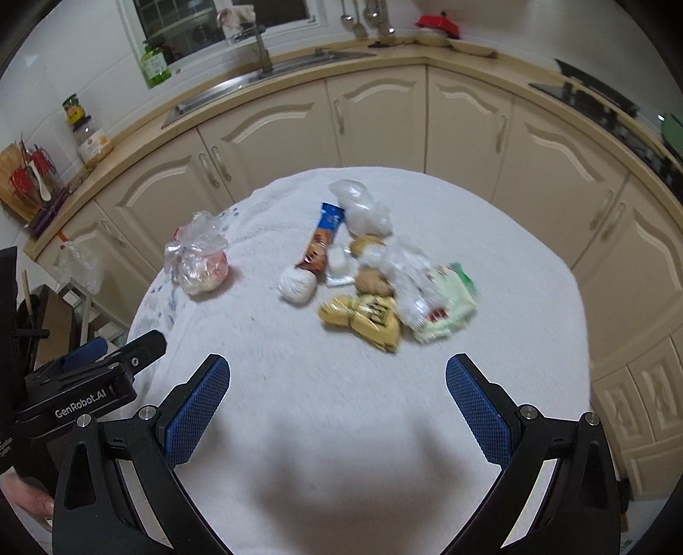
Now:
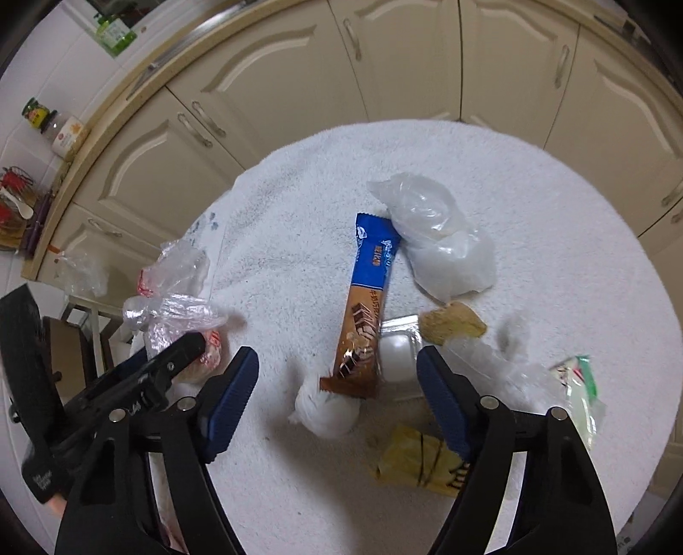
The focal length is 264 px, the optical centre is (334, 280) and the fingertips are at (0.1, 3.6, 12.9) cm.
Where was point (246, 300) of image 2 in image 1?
[254, 245]
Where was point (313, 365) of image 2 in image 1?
[290, 265]
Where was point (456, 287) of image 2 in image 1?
[367, 225]
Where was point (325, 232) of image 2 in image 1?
[305, 214]
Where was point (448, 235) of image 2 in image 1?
[361, 200]
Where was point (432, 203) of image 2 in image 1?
[354, 188]
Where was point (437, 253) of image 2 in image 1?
[356, 207]
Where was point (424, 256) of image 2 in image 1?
[350, 210]
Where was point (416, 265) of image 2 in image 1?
[348, 216]
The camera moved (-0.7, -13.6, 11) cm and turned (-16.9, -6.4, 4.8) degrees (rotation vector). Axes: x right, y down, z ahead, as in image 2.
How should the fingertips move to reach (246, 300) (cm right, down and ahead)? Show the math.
In image 1: (254, 245)
Lens distortion: small
With the camera's turn undone = (254, 245) rotated by (16.9, 6.4, -4.8) degrees = (274, 169)
Disparity in y = 169 - 300 = -131 px
Pixels from centre = 169 - 280 = -111 px
Depth = (focal length × move down - pixels from centre × move ahead) / disparity = (264 × (-13.6) - (-111) × 11) / (-131) = (-3590.4 - (-1221)) / (-131) = -2369.4 / (-131) = 18.1 cm
Right of the camera ≈ -6.3 cm
Down from the camera ≈ 1.4 cm
From the fingertips = (right, down, depth) - fingertips = (-6.3, 1.4, 18.1) - (0.1, 3.6, 12.9) = (-6.4, -2.2, 5.2) cm
Between the fingers? no
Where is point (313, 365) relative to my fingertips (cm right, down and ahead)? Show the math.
In image 1: (290, 265)
Lens distortion: small
With the camera's turn undone = (290, 265) rotated by (16.9, 6.4, -4.8) degrees = (314, 187)
Disparity in y = 187 - 365 = -178 px
Pixels from centre = 187 - 280 = -93 px
Depth = (focal length × move down - pixels from centre × move ahead) / disparity = (264 × (-13.6) - (-93) × 11) / (-178) = (-3590.4 - (-1023)) / (-178) = -2567.4 / (-178) = 14.4 cm
Right of the camera ≈ -1.2 cm
Down from the camera ≈ 4.9 cm
From the fingertips = (right, down, depth) - fingertips = (-1.2, 4.9, 14.4) - (0.1, 3.6, 12.9) = (-1.3, 1.3, 1.5) cm
Between the fingers? maybe
